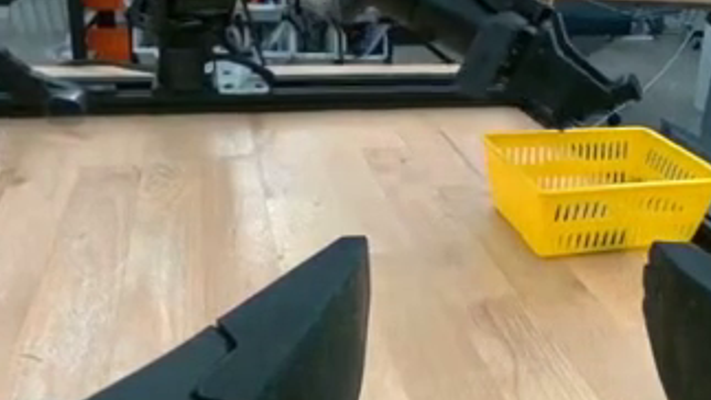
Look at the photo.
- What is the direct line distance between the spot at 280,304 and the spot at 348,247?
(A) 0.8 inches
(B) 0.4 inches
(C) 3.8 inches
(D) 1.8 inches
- A
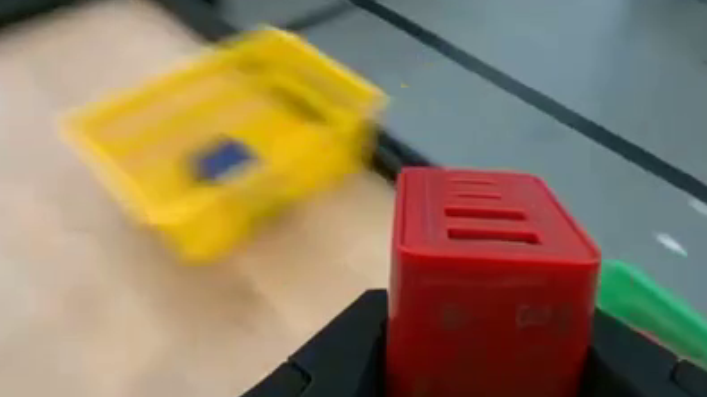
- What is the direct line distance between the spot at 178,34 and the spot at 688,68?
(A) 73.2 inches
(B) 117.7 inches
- A
